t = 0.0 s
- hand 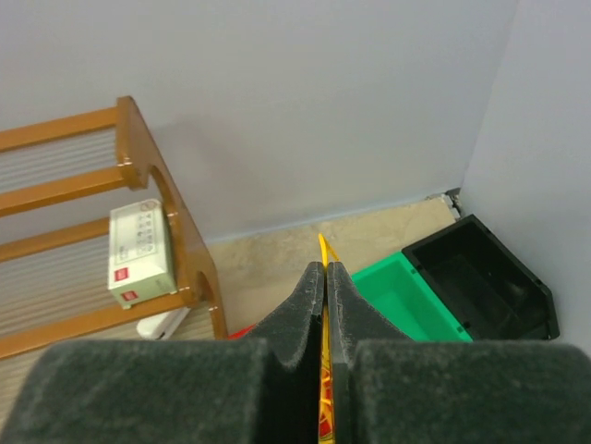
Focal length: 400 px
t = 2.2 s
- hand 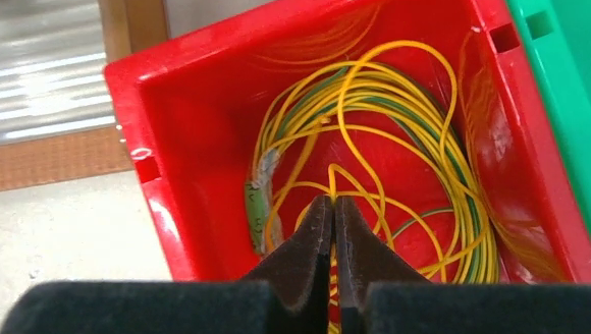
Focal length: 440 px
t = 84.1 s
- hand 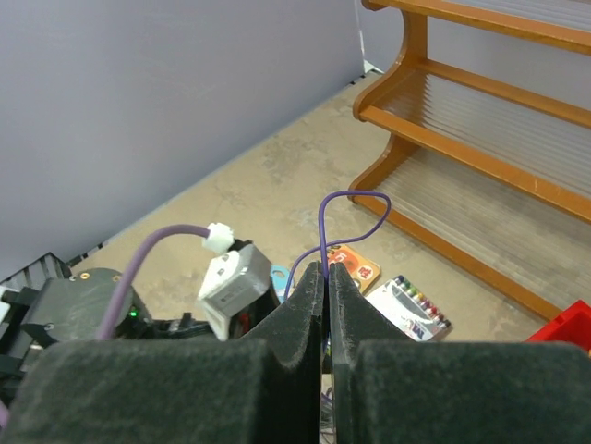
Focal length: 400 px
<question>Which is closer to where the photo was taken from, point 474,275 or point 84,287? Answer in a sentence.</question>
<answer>Point 84,287 is closer.</answer>
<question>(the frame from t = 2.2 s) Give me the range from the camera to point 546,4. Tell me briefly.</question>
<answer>About 11.6 centimetres.</answer>
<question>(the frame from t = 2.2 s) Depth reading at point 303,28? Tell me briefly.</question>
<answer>Approximately 13.3 centimetres.</answer>
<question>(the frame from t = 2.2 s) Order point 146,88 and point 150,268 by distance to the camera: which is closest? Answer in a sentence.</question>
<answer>Point 146,88 sits closer.</answer>
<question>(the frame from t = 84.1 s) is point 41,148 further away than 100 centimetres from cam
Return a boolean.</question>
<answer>false</answer>
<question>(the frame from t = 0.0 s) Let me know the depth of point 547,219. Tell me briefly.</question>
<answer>Maybe 45.6 centimetres.</answer>
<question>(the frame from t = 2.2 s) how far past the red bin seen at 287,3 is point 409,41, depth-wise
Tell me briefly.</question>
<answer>Around 3.2 centimetres deeper.</answer>
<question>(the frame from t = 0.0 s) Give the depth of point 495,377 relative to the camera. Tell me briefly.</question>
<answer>3.1 centimetres from the camera.</answer>
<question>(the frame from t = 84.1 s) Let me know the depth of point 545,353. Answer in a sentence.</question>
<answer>The camera is 3.2 centimetres from point 545,353.</answer>
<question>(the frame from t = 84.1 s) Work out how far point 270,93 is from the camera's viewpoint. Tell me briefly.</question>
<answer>About 80.8 centimetres.</answer>
